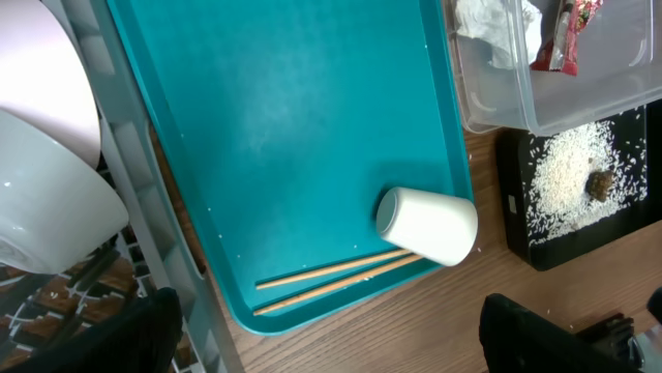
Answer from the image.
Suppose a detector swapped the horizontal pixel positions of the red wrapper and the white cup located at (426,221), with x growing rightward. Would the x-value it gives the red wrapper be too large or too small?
Too small
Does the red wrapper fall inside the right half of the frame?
Yes
